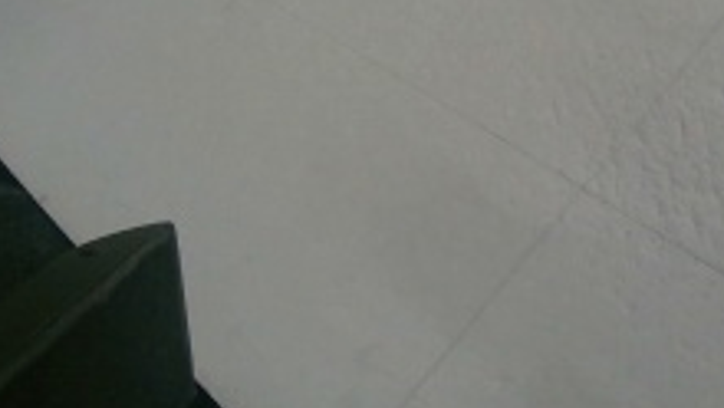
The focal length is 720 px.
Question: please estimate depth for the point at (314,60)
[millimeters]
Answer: 253 mm

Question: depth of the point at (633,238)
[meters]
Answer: 0.180 m

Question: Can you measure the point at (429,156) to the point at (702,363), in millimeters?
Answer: 98 mm

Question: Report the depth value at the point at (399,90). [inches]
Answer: 9.2 in

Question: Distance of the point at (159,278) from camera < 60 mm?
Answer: nope

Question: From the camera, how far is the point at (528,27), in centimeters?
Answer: 22.6 cm

